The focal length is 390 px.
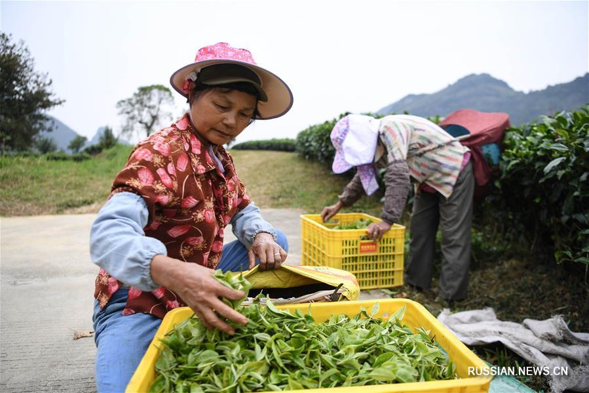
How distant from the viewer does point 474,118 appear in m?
4.09

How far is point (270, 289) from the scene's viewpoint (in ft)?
6.01

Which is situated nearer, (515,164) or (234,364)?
(234,364)

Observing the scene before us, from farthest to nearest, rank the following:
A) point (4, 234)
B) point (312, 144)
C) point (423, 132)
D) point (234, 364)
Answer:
point (312, 144), point (4, 234), point (423, 132), point (234, 364)

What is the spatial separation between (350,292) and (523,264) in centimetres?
273

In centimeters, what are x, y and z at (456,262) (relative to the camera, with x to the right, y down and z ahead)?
(138, 56, 335)

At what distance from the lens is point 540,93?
2152cm

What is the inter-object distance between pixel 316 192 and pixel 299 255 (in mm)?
4395

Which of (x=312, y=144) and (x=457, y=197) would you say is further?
(x=312, y=144)

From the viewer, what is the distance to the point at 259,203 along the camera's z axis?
844cm

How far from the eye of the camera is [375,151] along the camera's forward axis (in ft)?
10.8

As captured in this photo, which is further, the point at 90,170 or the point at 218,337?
the point at 90,170

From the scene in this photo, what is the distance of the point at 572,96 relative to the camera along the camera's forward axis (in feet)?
56.3

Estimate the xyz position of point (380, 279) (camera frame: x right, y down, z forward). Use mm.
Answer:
(752, 724, 3434)

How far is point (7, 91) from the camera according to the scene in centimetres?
859

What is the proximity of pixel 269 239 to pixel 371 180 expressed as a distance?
66.5 inches

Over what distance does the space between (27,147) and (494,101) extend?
1122 inches

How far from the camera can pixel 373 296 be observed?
334 centimetres

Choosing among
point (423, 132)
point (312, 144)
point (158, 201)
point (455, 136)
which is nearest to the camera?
point (158, 201)

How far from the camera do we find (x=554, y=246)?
3.32 meters

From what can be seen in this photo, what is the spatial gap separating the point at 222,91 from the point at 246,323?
95 cm

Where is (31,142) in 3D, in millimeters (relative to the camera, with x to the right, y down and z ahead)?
(-7059, -1440, 10578)

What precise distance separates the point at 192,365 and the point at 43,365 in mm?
1621
